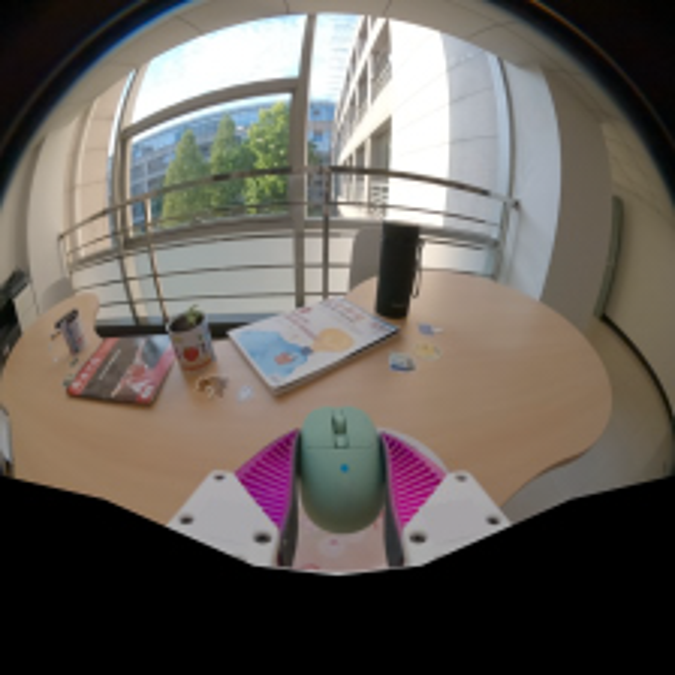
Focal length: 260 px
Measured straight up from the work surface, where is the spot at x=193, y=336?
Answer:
Approx. 7.1 cm.
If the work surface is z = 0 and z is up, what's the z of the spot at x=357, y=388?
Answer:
Approx. 0.0 cm.
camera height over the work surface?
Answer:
Approx. 27.4 cm.
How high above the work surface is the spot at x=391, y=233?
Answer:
Approx. 18.7 cm.
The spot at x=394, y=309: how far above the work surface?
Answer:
Approx. 2.2 cm.
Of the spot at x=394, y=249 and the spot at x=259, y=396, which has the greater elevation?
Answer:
The spot at x=394, y=249.
